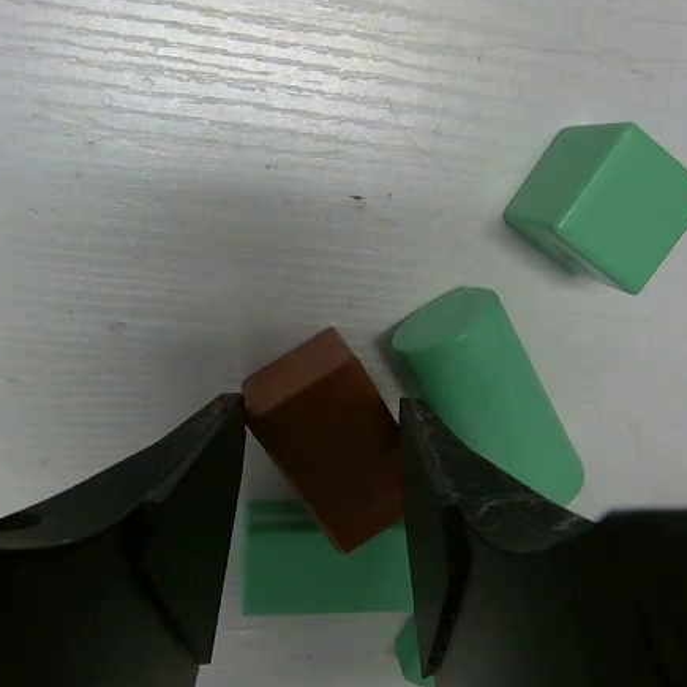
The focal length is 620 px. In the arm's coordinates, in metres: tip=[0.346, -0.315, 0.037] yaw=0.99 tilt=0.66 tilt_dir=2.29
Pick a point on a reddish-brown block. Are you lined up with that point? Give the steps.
Reddish-brown block: at (326, 458)
Spot straight below the gripper: (319, 410)
Offset right in the picture ≈ 0.001 m
Offset up in the picture ≈ -0.010 m
Picture right, in the arm's axes = (cos(yaw), sin(yaw)) = (cos(0.99), sin(0.99)) = (0.549, 0.836)
Picture up, in the arm's axes = (-sin(yaw), cos(yaw)) = (-0.836, 0.549)
Move = offset right × picture right + offset up × picture up = 0.001 × (0.549, 0.836) + (-0.010) × (-0.836, 0.549) = (0.009, -0.005) m
Goal = tip + move = (0.346, -0.315) + (0.009, -0.005) = (0.355, -0.320) m
Distance to move = √(0.009² + (-0.005)²) = 0.010 m
Lined up (within 0.02 m)? 0.010 < 0.02, so yes
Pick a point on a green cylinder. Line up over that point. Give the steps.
Green cylinder: at (493, 390)
Spot straight below the gripper: (319, 410)
Offset right in the picture ≈ 0.043 m
Offset up in the picture ≈ 0.003 m
Picture right, in the arm's axes = (cos(yaw), sin(yaw)) = (cos(0.99), sin(0.99)) = (0.549, 0.836)
Picture up, in the arm's axes = (-sin(yaw), cos(yaw)) = (-0.836, 0.549)
Move = offset right × picture right + offset up × picture up = 0.043 × (0.549, 0.836) + 0.003 × (-0.836, 0.549) = (0.021, 0.038) m
Goal = tip + move = (0.346, -0.315) + (0.021, 0.038) = (0.367, -0.277) m
Distance to move = √(0.021² + 0.038²) = 0.043 m
Lined up before the move (within 0.02 m)? 0.043 ≥ 0.02, so no
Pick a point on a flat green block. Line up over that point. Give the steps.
Flat green block: at (307, 581)
Spot straight below the gripper: (319, 410)
Offset right in the picture ≈ -0.002 m
Offset up in the picture ≈ -0.055 m
Picture right, in the arm's axes = (cos(yaw), sin(yaw)) = (cos(0.99), sin(0.99)) = (0.549, 0.836)
Picture up, in the arm's axes = (-sin(yaw), cos(yaw)) = (-0.836, 0.549)
Move = offset right × picture right + offset up × picture up = -0.002 × (0.549, 0.836) + (-0.055) × (-0.836, 0.549) = (0.045, -0.032) m
Goal = tip + move = (0.346, -0.315) + (0.045, -0.032) = (0.391, -0.347) m
Distance to move = √(0.045² + (-0.032)²) = 0.055 m
Lined up before the move (within 0.02 m)? 0.055 ≥ 0.02, so no
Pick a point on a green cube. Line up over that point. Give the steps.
Green cube: at (610, 206)
Spot straight below the gripper: (319, 410)
Offset right in the picture ≈ 0.066 m
Offset up in the picture ≈ 0.048 m
Picture right, in the arm's axes = (cos(yaw), sin(yaw)) = (cos(0.99), sin(0.99)) = (0.549, 0.836)
Picture up, in the arm's axes = (-sin(yaw), cos(yaw)) = (-0.836, 0.549)
Move = offset right × picture right + offset up × picture up = 0.066 × (0.549, 0.836) + 0.048 × (-0.836, 0.549) = (-0.004, 0.082) m
Goal = tip + move = (0.346, -0.315) + (-0.004, 0.082) = (0.342, -0.233) m
Distance to move = √((-0.004)² + 0.082²) = 0.082 m
Lined up before the move (within 0.02 m)? 0.082 ≥ 0.02, so no
